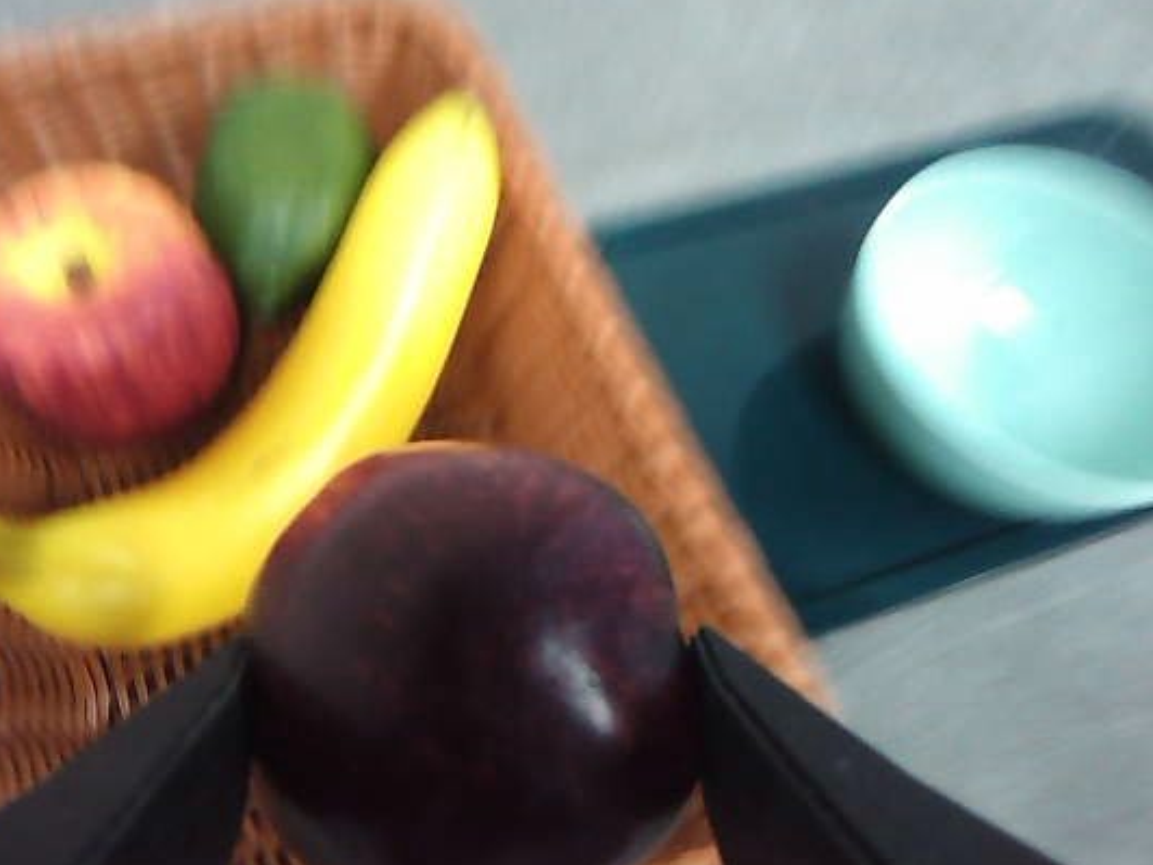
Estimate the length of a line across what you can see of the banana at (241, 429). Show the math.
Actual size ≈ 16.0 cm
Opposite edges: (10, 607), (488, 240)
Size in the image = √((488 − 10)² + (607 − 240)²) = 603 px
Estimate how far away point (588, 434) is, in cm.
27.8
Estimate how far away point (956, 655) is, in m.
0.302
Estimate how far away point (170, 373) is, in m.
0.260
